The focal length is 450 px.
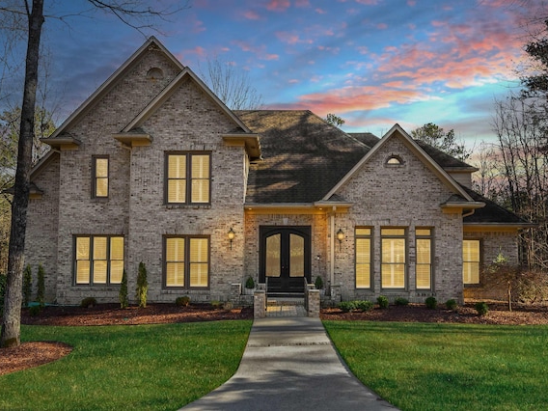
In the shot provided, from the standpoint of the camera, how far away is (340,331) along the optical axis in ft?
39.5

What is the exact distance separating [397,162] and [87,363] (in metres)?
12.7

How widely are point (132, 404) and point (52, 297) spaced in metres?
13.7

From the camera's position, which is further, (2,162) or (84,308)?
(2,162)

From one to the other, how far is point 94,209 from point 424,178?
12.9m

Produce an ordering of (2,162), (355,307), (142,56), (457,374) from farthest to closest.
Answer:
(2,162), (142,56), (355,307), (457,374)

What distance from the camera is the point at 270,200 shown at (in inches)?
699

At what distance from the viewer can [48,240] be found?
18.4 metres

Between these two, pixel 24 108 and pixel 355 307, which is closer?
pixel 24 108

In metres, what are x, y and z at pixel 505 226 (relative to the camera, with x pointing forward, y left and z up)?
(18.72, -9.56, -0.86)

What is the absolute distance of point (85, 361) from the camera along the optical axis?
9.13m

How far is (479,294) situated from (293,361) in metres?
12.8

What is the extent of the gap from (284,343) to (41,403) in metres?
5.53

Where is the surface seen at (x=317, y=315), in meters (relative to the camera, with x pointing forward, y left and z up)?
(14.43, -1.41, -3.55)

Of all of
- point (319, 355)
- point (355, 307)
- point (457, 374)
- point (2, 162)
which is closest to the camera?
point (457, 374)

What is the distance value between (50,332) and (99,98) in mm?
9657

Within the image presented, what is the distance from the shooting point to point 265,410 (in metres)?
6.34

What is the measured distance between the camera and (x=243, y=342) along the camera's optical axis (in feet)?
35.1

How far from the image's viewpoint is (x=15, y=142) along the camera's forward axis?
101 ft

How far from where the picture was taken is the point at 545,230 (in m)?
24.2

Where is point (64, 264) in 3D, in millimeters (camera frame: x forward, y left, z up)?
(17483, 8265, -2336)

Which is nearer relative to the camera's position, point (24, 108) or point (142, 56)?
point (24, 108)

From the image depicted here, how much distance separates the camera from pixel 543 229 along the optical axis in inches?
1055
